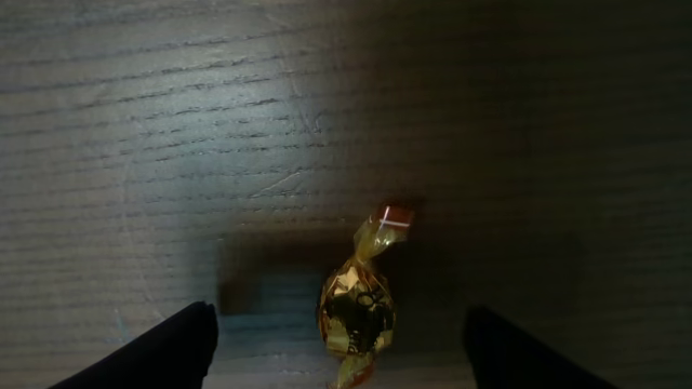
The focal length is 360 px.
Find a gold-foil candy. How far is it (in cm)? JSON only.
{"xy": [355, 308], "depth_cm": 9.0}
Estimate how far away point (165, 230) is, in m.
0.097
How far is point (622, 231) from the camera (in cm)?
10.0
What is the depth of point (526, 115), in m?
0.091
